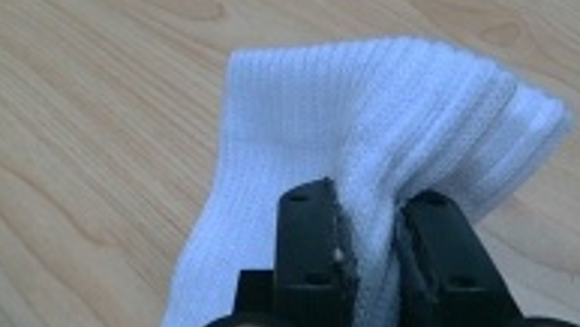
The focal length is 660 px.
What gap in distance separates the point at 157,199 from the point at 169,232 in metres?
0.013

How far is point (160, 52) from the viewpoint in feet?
0.825

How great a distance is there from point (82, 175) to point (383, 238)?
14.7cm

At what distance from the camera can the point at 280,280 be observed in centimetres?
7.9

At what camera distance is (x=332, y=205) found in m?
0.101

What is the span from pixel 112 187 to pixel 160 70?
53 mm

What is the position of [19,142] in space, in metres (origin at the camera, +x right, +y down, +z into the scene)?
(-0.094, -0.007, 0.232)

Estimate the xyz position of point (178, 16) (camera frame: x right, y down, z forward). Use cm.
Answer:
(-4.3, -5.7, 26.3)

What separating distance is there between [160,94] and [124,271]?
71 millimetres

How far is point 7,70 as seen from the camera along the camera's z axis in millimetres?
254

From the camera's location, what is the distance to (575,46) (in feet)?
0.762

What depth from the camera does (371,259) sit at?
0.097 m

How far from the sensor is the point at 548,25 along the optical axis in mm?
239

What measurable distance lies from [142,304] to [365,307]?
0.110 m

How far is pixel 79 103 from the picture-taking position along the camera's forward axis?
0.240 m

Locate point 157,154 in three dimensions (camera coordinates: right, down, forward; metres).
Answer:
(-0.044, -0.003, 0.222)

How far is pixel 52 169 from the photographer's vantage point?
0.223 metres

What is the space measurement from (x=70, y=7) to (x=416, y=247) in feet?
0.735
